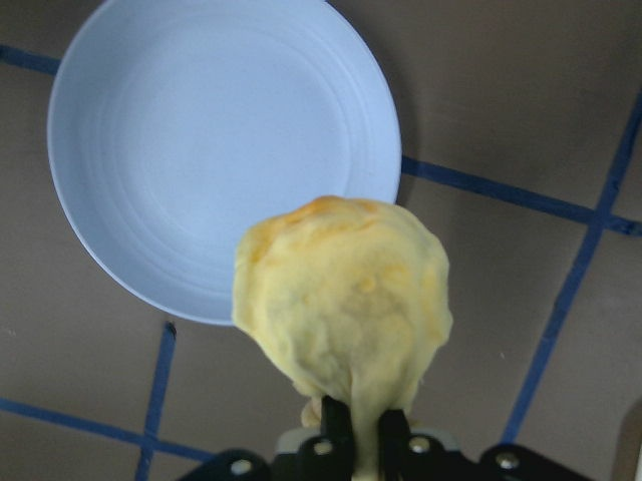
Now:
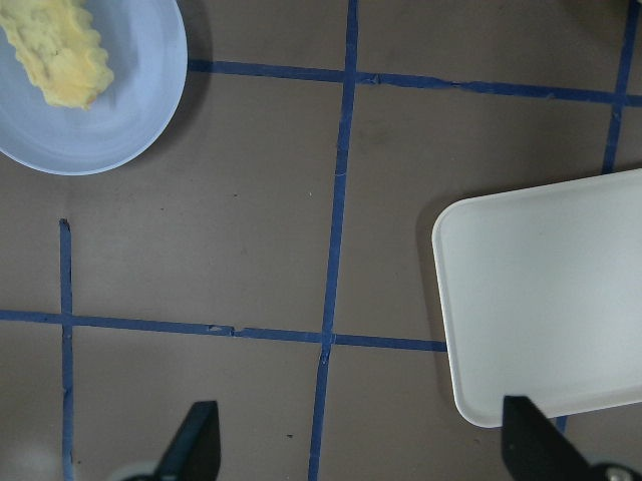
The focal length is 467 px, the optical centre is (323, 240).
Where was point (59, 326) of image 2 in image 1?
[138, 447]
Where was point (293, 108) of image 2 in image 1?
[512, 244]
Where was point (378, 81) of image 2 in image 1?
[637, 233]
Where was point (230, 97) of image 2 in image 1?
[431, 214]
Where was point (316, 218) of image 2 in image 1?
[501, 385]
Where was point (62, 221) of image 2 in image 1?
[168, 325]
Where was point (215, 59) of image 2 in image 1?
[424, 160]
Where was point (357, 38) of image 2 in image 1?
[626, 171]
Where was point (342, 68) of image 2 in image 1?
[594, 206]
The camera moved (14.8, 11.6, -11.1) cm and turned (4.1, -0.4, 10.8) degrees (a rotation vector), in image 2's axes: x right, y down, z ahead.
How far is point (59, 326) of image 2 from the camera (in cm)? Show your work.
Match in image 1: (138, 447)
Lens distortion: small
Without the rotation = (138, 447) rotated by (-4.1, 0.4, -10.8) degrees = (182, 520)
Disparity in y = 520 − 326 = 194 px
Pixels from centre = 520 − 240 = 280 px
Depth = (focal length × move down − pixels from centre × move ahead) ÷ disparity = (467 × 11.6 − 280 × (-11.1)) ÷ 194 = (5417.2 − (-3108)) ÷ 194 = 8525.2 ÷ 194 = 43.9 cm
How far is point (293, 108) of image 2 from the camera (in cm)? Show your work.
Match in image 1: (512, 244)
Lens distortion: small
Without the rotation = (512, 244) rotated by (-4.1, 0.4, -10.8) degrees = (516, 241)
Disparity in x = 516 − 293 = 223 px
Pixels from centre = 516 − 323 = 193 px
Depth = (focal length × move right − pixels from centre × move ahead) ÷ disparity = (467 × 14.8 − 193 × (-11.1)) ÷ 223 = (6911.6 − (-2142.3)) ÷ 223 = 9053.9 ÷ 223 = 40.6 cm
